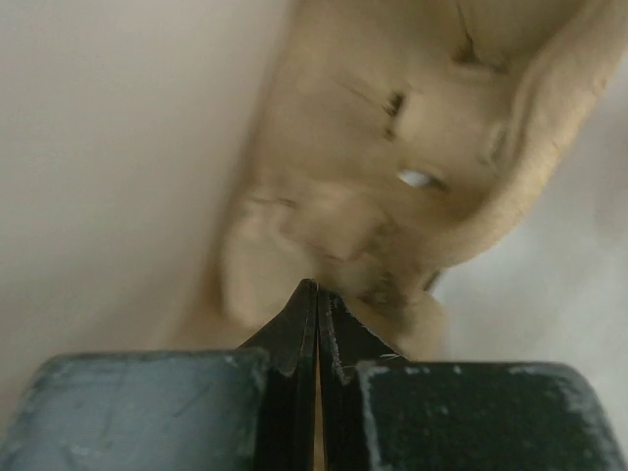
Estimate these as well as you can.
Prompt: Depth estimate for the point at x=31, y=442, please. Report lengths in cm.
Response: The depth is 2.9 cm.

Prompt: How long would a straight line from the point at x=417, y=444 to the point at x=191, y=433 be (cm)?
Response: They're about 1.7 cm apart.

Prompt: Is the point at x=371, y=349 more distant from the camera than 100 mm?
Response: no

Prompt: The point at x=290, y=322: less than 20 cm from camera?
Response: yes

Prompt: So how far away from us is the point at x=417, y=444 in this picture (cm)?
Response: 2.9 cm from the camera.

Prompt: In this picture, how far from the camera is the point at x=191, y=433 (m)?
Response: Approximately 0.030 m.

